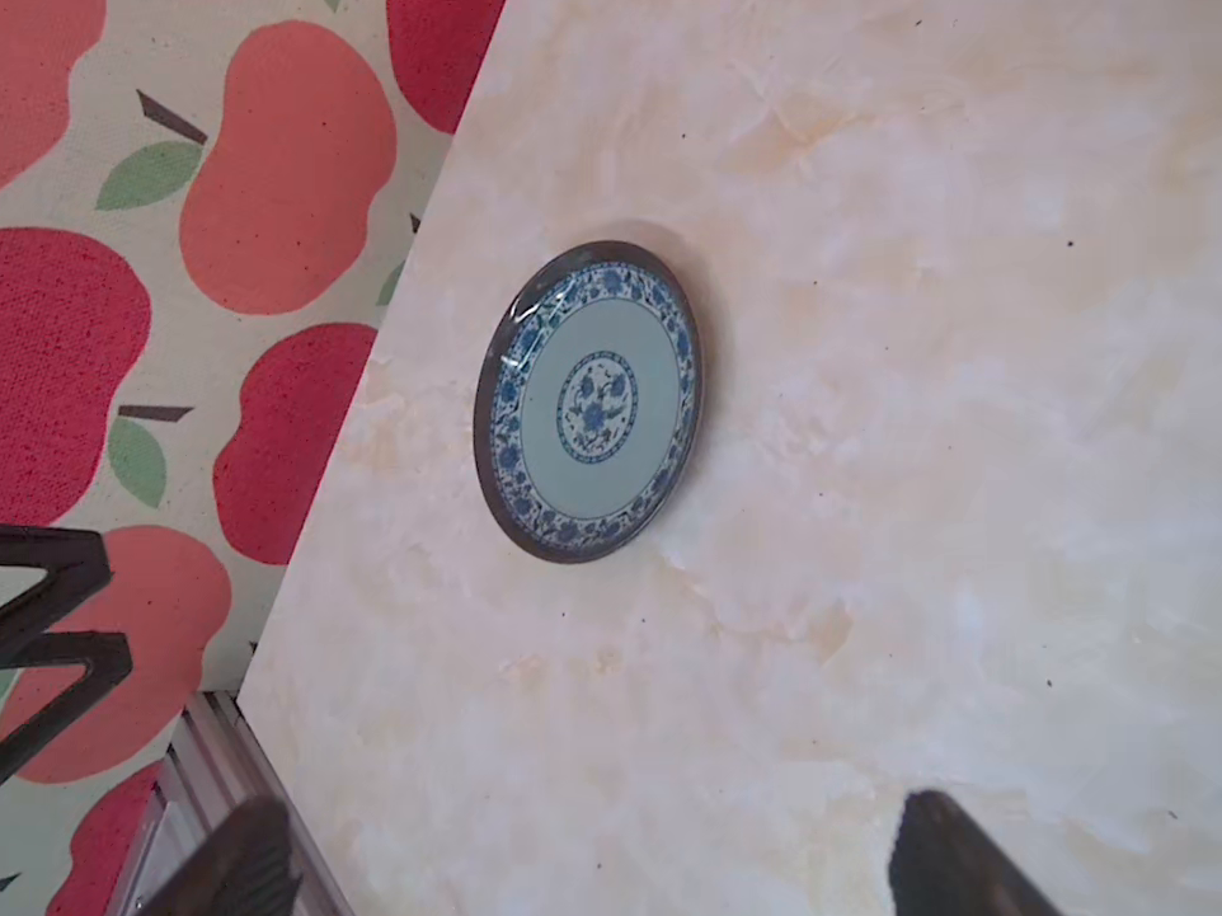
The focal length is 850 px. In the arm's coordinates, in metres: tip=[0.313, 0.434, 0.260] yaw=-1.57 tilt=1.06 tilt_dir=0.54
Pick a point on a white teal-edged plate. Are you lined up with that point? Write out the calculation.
White teal-edged plate: at (591, 385)
Spot straight below the gripper: (1110, 758)
Error right in the picture ≈ -0.203 m
Error up in the picture ≈ 0.160 m
Picture right, in the arm's axes = (cos(yaw), sin(yaw)) = (cos(-1.57), sin(-1.57)) = (0.001, -1.000)
Picture up, in the arm's axes = (-sin(yaw), cos(yaw)) = (1.000, 0.001)
Move = error right × picture right + error up × picture up = -0.203 × (0.001, -1.000) + 0.160 × (1.000, 0.001) = (0.160, 0.203) m
Goal = tip + move = (0.313, 0.434) + (0.160, 0.203) = (0.473, 0.637) m
Distance to move = √(0.160² + 0.203²) = 0.258 m
Lined up (within 0.02 m)? 0.258 ≥ 0.02, so no
